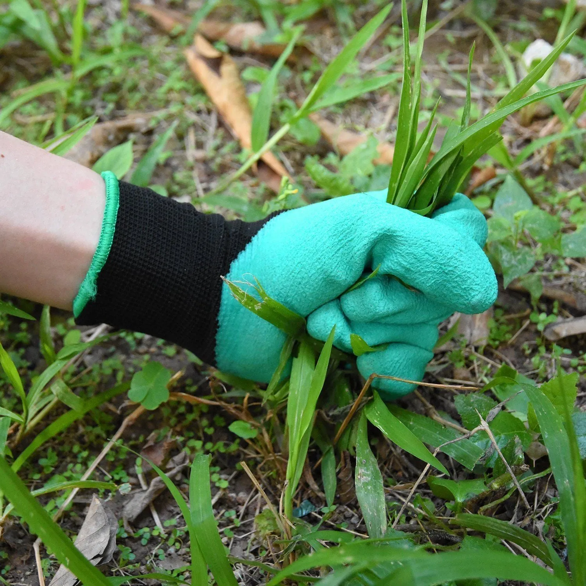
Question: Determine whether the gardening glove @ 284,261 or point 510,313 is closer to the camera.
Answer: The gardening glove @ 284,261.

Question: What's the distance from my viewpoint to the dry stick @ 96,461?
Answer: ~14.8 in.

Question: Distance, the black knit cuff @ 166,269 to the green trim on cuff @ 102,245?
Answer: ~1.1 in.

